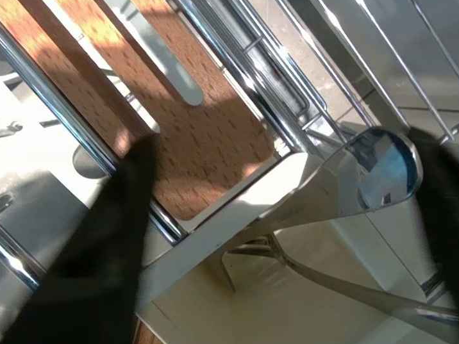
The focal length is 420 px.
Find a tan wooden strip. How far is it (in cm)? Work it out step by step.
Location: (29, 20)
Edge pixels: (20, 44), (53, 15)
Size in the image = sqrt((53 - 20)**2 + (44 - 15)**2) = 44 px
Actual size ~ 1.4 cm
Depth = focal length * actual size / size in the image = 420 * 1.4 / 44 = 13.4 cm
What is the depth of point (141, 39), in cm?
13.4
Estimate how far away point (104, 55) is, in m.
0.132
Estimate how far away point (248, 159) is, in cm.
13.8
